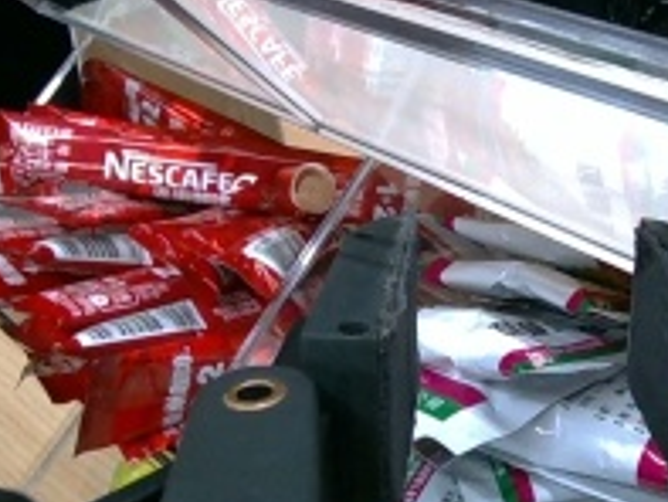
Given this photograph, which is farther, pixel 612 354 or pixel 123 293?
pixel 123 293

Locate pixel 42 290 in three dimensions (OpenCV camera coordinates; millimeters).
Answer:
(-77, 11, 217)

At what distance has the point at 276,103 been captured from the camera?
0.201m

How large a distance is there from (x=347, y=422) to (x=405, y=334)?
1.5cm

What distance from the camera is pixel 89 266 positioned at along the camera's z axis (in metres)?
0.217

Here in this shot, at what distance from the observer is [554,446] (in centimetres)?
15.4

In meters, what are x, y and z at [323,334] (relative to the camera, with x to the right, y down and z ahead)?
(-0.001, 0.008, 0.076)

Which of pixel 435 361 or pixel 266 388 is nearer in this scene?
pixel 266 388

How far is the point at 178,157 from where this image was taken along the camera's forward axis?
24.1 centimetres

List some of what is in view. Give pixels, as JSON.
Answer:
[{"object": "raised clear lid", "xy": [632, 137]}]

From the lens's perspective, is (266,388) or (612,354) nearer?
(266,388)

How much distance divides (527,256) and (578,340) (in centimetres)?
3.4

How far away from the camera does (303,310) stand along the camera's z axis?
198 millimetres

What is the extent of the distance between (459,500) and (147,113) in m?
0.167

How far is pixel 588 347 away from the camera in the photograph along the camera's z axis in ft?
0.507

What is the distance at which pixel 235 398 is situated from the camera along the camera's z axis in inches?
2.92

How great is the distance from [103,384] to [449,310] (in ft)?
0.268

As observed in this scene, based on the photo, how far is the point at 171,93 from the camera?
0.858 ft
